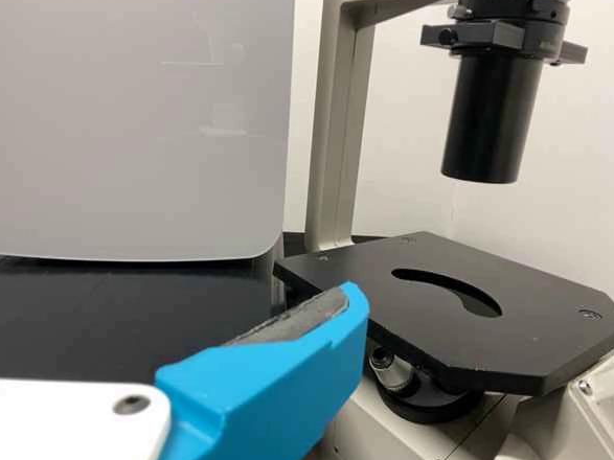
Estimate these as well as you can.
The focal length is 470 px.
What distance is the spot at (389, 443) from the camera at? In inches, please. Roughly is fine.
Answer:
The camera is 14 inches from the spot at (389, 443).
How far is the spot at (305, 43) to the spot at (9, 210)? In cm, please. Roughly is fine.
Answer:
That's roughly 56 centimetres.
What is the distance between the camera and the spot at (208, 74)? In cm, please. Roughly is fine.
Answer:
41 centimetres.
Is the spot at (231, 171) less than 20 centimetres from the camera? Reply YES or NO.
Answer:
NO.
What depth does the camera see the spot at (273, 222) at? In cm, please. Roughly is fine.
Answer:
Estimated at 46 centimetres.
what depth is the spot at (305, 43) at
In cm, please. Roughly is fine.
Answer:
The camera is 82 centimetres from the spot at (305, 43).
